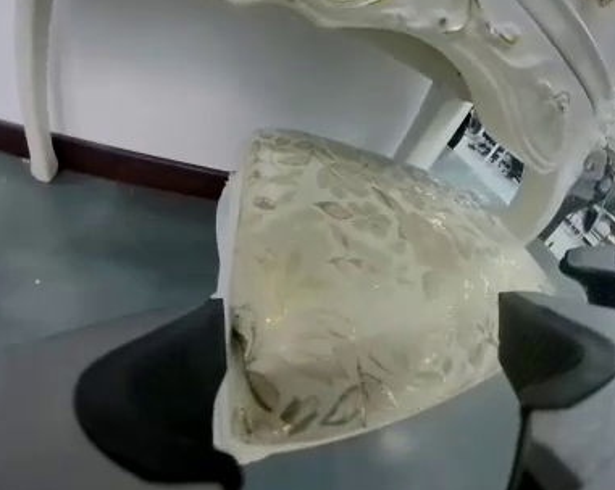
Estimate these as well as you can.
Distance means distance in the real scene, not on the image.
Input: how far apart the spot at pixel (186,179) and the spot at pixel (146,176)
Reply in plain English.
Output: The distance is about 123 mm.
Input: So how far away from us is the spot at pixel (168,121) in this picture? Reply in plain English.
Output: It's roughly 545 mm from the lens.
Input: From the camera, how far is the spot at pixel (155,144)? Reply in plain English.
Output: About 591 mm from the camera.
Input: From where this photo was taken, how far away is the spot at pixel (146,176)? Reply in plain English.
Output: Approximately 667 mm.
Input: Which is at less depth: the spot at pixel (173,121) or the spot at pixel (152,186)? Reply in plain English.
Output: The spot at pixel (173,121) is closer to the camera.
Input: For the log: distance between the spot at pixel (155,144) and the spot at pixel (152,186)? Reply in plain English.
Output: roughly 147 mm
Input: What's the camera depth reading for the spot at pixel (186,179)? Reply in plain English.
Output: I'd estimate 694 mm.
